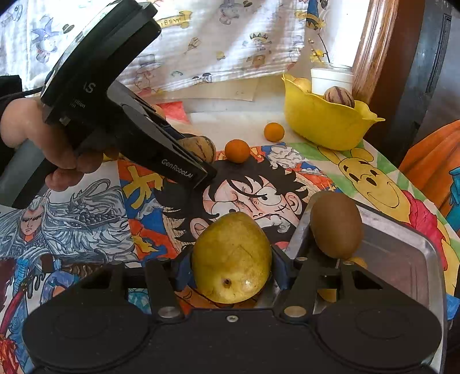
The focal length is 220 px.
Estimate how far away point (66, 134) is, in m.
0.10
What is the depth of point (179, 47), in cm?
25.5
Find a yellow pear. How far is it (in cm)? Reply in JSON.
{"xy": [231, 259], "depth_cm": 10.5}
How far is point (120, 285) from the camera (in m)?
0.07
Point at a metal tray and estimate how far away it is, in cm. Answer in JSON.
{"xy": [408, 259], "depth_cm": 18.5}
